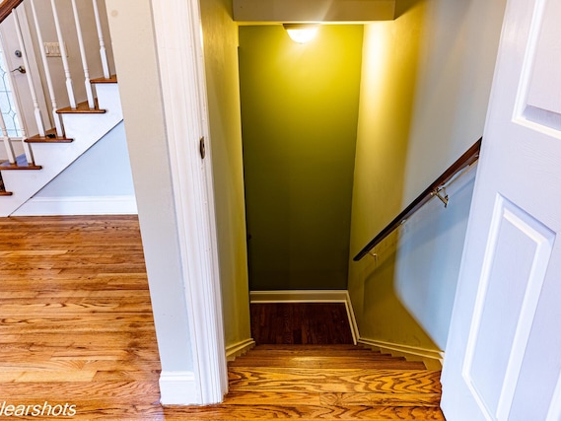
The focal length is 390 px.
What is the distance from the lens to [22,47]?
253 cm

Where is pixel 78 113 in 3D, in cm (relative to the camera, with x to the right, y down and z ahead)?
(-142, -68, 271)

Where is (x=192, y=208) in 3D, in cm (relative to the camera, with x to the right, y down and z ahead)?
(-26, -1, 113)

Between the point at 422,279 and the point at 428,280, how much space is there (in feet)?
0.25

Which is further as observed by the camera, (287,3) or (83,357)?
(287,3)

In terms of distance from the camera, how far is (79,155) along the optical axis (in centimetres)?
285

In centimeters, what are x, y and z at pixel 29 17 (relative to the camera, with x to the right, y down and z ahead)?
(-218, -168, 334)

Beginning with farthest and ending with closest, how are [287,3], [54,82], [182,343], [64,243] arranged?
[54,82] → [64,243] → [287,3] → [182,343]

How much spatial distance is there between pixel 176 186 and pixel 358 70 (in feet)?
8.80

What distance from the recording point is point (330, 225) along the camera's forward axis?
388 centimetres

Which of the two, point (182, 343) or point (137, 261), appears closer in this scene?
point (182, 343)

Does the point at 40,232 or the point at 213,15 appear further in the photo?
the point at 40,232

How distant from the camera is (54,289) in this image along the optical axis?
2100 millimetres

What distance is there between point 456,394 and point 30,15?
414 cm

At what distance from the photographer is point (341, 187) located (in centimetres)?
374

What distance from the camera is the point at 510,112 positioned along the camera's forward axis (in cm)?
92

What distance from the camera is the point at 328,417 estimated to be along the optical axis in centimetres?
134

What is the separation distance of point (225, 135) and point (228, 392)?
1111 mm

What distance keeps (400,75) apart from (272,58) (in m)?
1.46

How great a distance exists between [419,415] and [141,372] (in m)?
1.06

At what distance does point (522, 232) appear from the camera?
0.88 m

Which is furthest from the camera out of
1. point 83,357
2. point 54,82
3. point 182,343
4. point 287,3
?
point 54,82

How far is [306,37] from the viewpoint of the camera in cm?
292
